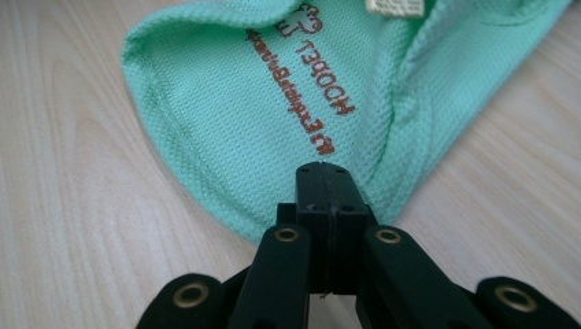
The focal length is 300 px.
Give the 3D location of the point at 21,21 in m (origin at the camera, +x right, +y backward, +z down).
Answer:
(-0.154, -0.170, -0.082)

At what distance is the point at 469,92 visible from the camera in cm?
11.4

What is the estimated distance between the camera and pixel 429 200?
0.111m

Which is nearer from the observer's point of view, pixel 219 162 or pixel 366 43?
pixel 219 162

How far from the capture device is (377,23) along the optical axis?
0.439 feet

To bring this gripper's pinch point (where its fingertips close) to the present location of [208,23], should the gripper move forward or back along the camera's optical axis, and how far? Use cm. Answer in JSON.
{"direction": "forward", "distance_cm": 2.7}

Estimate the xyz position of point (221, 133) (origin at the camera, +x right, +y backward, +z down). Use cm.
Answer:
(-2.5, -10.8, -1.1)

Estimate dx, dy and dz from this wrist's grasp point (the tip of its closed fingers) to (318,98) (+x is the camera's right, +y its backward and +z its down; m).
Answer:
(0.002, -0.005, -0.033)

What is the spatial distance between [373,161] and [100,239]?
10.6cm

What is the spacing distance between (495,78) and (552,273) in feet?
0.242

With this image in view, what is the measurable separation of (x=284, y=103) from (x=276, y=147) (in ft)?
0.075

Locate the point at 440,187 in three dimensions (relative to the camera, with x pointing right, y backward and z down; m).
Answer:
(0.058, -0.115, 0.009)

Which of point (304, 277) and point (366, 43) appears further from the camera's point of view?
point (366, 43)

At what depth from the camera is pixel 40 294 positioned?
107 millimetres

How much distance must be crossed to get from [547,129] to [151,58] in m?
0.172

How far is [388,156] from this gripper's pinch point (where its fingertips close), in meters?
0.029

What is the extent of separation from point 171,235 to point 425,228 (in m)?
0.095

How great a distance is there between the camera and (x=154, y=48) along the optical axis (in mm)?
131

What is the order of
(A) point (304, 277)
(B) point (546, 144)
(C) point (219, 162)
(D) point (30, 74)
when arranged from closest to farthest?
(A) point (304, 277), (C) point (219, 162), (B) point (546, 144), (D) point (30, 74)

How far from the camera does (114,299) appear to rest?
0.342 feet

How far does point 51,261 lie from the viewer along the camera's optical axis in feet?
0.365

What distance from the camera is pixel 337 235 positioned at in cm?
7.3

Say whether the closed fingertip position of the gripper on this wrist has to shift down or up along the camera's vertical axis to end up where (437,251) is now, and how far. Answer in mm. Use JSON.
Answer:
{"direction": "down", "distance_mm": 25}

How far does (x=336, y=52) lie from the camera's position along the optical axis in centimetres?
13.1

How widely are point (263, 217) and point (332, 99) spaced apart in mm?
54

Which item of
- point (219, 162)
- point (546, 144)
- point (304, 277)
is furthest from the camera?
point (546, 144)

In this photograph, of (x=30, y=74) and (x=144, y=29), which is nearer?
(x=144, y=29)
